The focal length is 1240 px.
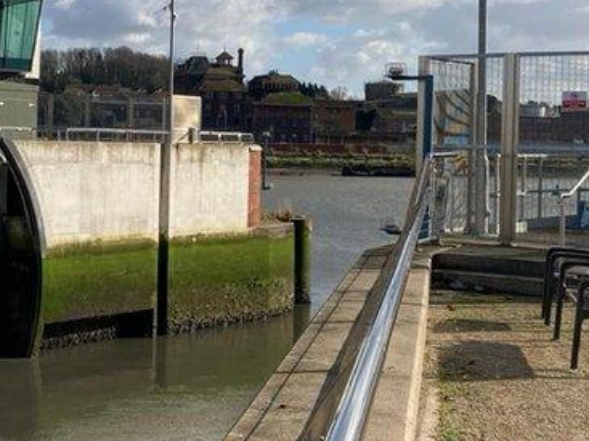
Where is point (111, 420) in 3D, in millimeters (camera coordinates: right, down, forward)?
(-2628, 2878, 17765)

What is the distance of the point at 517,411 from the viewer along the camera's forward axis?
24.4ft

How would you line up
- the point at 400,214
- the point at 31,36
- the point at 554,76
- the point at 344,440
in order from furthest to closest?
the point at 400,214, the point at 31,36, the point at 554,76, the point at 344,440

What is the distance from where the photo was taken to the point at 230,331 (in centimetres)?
2696

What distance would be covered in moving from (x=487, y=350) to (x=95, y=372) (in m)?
13.0

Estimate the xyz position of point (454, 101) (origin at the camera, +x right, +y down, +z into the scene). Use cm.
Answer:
(199, -148, 1562)

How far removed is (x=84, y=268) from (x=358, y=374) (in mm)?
20850

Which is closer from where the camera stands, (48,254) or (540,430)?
(540,430)

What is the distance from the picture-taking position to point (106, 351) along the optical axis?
23.4 meters

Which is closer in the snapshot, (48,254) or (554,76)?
(554,76)

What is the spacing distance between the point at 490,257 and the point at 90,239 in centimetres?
1216

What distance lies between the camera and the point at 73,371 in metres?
21.4

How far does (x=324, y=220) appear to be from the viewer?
5947 centimetres

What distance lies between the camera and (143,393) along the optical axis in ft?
65.4

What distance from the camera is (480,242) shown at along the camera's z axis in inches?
590

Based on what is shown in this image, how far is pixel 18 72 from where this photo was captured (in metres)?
31.8

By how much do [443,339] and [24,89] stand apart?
2047 cm

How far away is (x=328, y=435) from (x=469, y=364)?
20.1 feet

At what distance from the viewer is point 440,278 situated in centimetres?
1376

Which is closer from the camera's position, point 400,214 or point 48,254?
point 48,254

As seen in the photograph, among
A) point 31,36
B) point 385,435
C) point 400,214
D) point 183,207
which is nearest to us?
point 385,435

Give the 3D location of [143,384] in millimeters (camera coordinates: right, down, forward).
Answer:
(-2526, 2735, 20717)

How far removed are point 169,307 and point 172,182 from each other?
8.83ft
